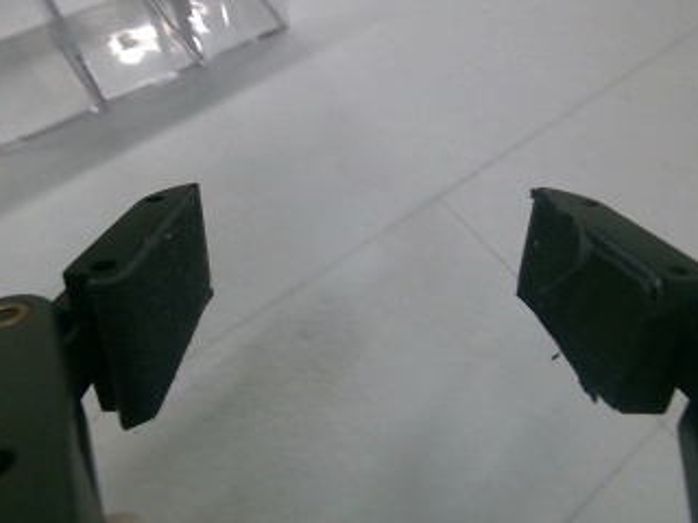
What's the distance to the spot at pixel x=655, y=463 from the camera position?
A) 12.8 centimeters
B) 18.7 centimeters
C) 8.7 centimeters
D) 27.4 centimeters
A)
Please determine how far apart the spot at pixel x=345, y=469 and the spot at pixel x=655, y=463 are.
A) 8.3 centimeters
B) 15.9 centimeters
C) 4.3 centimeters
A)
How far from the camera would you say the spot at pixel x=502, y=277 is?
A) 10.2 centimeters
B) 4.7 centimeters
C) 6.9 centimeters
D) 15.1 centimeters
D)
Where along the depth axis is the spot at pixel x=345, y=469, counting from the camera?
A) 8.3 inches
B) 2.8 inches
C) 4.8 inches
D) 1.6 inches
C)
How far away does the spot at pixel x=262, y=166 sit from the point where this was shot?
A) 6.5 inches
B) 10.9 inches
A)
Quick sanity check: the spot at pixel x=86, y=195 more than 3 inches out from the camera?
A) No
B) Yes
B)
